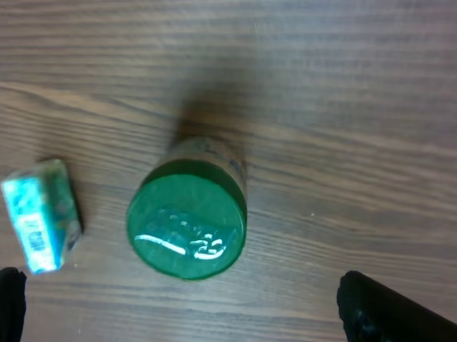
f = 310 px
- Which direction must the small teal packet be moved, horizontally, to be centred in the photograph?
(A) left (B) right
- B
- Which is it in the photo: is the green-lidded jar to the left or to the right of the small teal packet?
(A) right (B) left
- A
